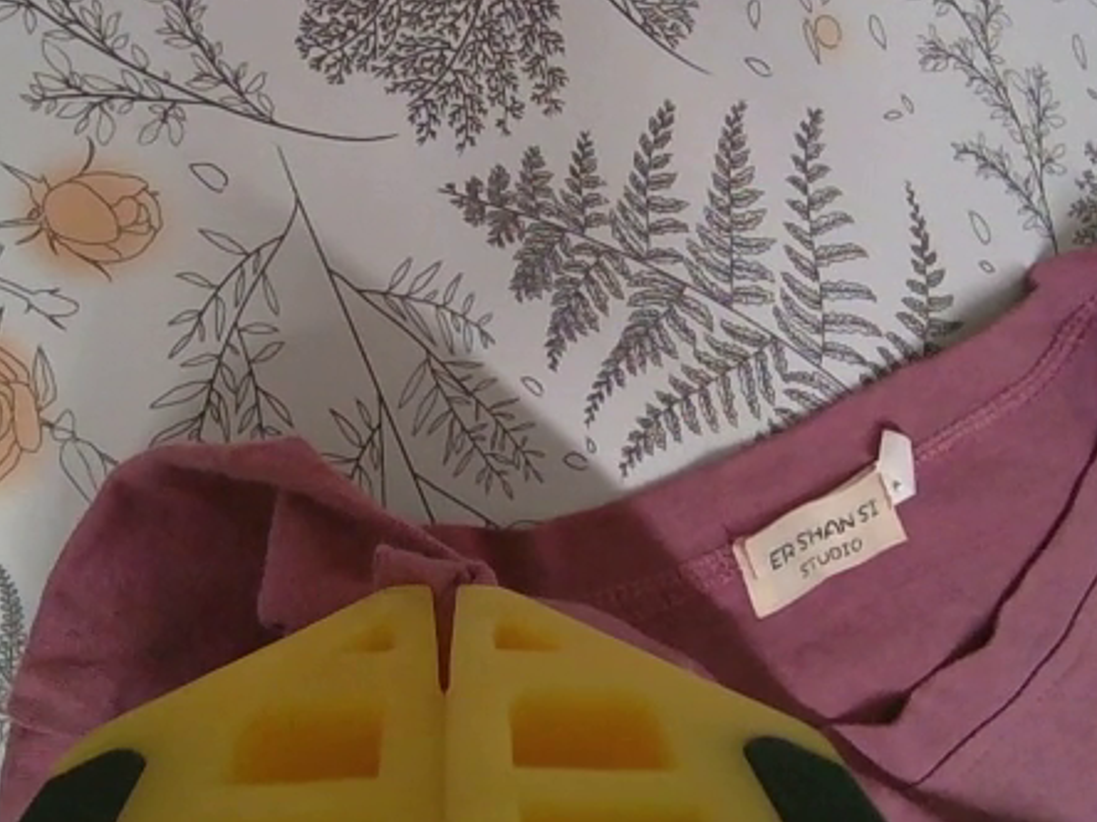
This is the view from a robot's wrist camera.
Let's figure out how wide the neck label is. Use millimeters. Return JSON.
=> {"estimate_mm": 16}
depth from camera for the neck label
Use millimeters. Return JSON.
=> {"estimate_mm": 196}
